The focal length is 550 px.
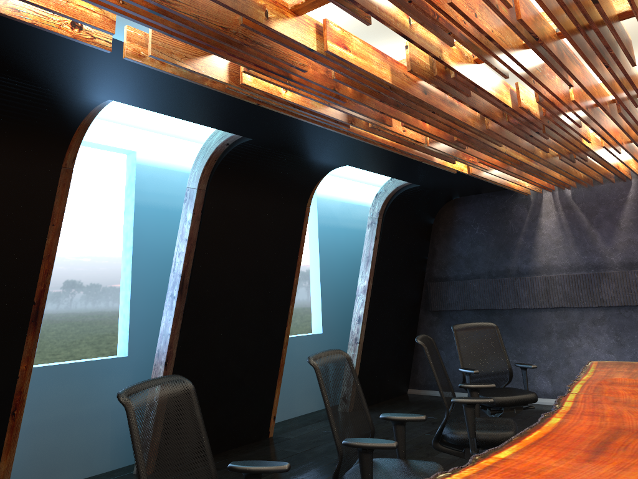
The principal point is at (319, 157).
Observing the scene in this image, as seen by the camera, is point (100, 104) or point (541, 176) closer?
point (100, 104)

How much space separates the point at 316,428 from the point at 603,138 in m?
4.75

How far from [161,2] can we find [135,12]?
15cm

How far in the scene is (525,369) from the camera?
5.58 m

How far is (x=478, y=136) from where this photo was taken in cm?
498

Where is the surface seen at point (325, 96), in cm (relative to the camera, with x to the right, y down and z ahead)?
(5, -43, 387)

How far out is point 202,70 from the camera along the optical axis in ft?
11.0

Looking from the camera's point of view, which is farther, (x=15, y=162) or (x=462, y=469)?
(x=15, y=162)

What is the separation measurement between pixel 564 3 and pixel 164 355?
4579 mm

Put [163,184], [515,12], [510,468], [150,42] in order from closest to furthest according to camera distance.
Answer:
[510,468] → [515,12] → [150,42] → [163,184]

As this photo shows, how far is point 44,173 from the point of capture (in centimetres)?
422

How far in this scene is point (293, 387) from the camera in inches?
298

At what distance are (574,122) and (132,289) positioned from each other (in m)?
4.72

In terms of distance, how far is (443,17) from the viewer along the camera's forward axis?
2.93m

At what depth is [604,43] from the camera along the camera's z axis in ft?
10.5

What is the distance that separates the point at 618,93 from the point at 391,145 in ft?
6.37

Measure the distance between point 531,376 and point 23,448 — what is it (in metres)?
6.39

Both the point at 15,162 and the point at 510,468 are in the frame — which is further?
the point at 15,162

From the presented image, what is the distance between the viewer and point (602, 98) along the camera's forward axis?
4.32 meters

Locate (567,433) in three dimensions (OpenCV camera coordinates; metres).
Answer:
(1.28, 1.42, 2.81)

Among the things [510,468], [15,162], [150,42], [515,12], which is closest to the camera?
[510,468]

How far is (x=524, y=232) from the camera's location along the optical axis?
819 centimetres

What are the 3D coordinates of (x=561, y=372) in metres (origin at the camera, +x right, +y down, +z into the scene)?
(3.35, 2.98, 7.56)
